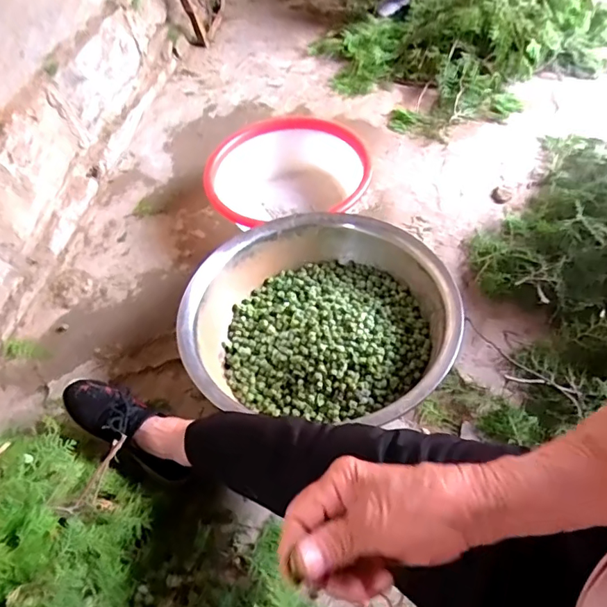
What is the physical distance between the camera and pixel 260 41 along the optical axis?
1568mm

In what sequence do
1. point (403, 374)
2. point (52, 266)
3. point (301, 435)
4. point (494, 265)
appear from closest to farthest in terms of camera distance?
1. point (301, 435)
2. point (403, 374)
3. point (494, 265)
4. point (52, 266)

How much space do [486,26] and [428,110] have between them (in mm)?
260

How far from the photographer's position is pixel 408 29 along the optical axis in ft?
4.829

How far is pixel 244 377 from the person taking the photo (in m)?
0.855

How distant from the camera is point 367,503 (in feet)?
0.962

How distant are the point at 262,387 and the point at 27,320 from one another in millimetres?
532

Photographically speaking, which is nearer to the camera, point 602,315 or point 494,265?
point 602,315

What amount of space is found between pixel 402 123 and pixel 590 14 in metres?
0.613

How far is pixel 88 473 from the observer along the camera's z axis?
67.5 cm

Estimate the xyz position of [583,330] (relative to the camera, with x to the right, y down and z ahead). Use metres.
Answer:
(0.475, 0.047, 0.841)

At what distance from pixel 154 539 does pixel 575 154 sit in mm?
1144

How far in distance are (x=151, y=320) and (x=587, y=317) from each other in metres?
0.827

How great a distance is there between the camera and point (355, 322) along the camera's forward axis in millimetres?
859

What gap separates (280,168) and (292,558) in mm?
997

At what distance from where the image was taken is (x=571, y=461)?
0.299 m

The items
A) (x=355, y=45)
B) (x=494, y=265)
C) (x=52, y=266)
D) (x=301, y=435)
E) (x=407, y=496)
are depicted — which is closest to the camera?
(x=407, y=496)

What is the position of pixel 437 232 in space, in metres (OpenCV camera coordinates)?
(0.294, -0.156, 1.087)

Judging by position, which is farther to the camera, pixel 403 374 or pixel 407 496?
pixel 403 374

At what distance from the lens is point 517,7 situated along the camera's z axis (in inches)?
50.35

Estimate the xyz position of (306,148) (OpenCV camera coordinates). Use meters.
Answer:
(0.007, -0.362, 1.152)

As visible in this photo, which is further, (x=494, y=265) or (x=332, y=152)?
(x=332, y=152)

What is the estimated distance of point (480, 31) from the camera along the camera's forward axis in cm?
132.7
